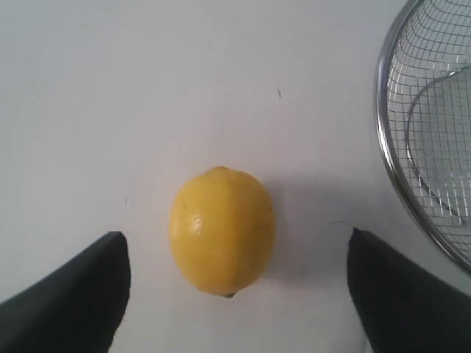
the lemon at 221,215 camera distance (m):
0.176
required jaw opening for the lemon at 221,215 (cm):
5.6
